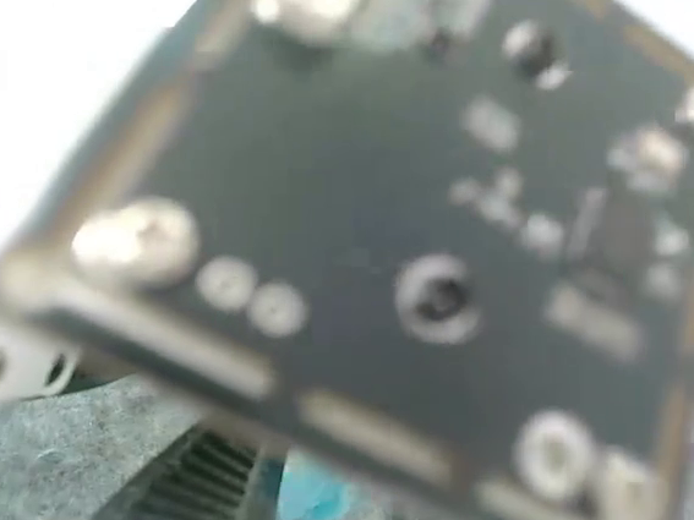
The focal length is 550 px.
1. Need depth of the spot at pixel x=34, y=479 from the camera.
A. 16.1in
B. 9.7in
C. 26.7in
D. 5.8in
B.
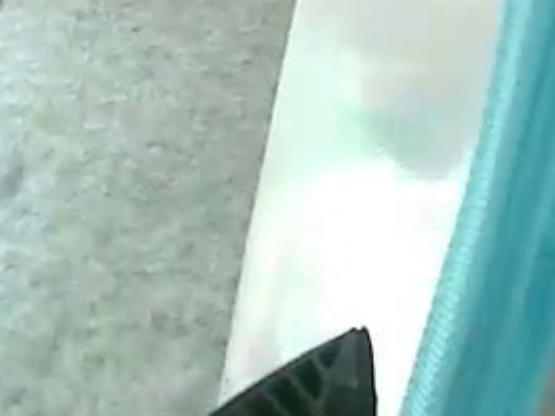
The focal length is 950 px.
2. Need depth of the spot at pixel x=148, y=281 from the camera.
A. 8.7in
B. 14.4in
B.
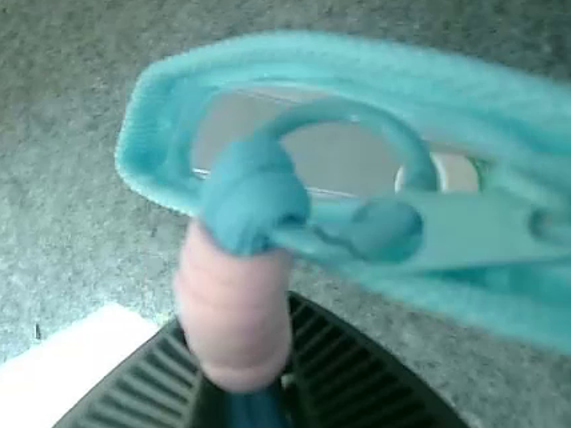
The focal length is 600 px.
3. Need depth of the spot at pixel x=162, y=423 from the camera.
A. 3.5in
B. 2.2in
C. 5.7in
A.
